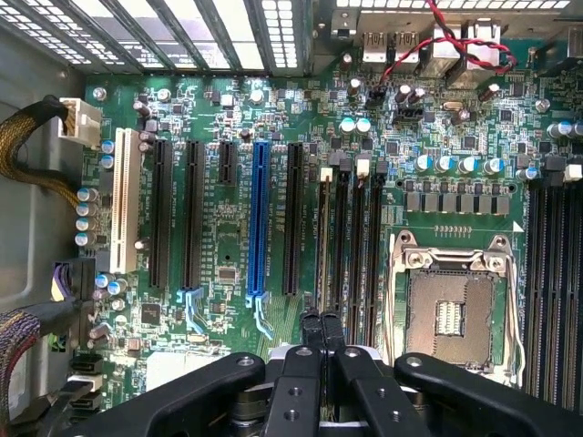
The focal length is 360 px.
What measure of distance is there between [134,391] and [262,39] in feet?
0.722

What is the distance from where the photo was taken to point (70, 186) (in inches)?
8.57

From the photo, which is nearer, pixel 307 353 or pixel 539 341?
pixel 307 353

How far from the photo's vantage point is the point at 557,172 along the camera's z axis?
7.76 inches

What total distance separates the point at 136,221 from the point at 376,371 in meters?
0.174

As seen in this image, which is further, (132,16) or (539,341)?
(539,341)

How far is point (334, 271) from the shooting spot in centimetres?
21.4

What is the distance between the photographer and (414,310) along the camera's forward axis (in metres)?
0.212

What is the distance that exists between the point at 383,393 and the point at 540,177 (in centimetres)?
18.9

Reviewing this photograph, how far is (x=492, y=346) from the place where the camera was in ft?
0.688

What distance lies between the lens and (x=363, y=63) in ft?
0.666

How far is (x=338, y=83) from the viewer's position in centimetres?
21.7

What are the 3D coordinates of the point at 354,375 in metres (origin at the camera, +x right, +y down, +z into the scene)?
(0.018, 0.042, 0.098)

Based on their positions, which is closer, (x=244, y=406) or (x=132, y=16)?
(x=244, y=406)

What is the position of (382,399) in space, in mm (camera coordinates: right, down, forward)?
(21, 41, 82)

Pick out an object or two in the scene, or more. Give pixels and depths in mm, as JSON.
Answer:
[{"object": "empty processor socket", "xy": [451, 314], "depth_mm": 211}, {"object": "green motherboard", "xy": [228, 247], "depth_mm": 221}, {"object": "ram", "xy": [323, 237], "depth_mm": 214}]

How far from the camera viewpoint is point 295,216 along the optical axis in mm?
210

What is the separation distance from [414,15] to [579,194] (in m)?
0.140
